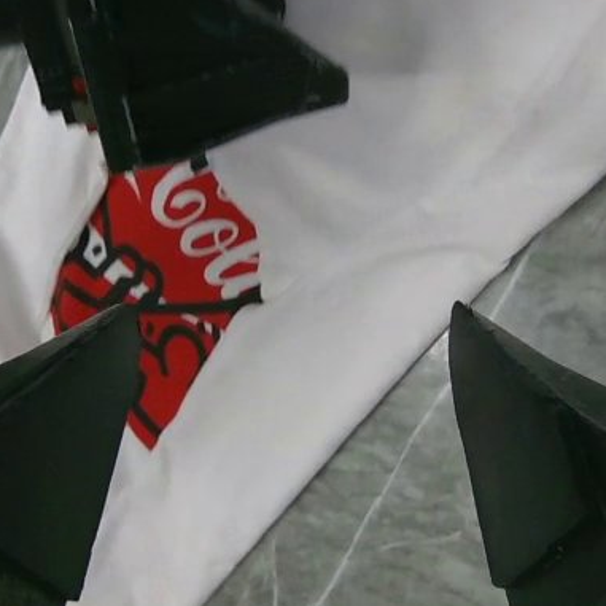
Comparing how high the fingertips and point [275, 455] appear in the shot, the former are higher.
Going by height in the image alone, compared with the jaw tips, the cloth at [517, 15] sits higher.
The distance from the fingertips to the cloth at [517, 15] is 6.6 in.
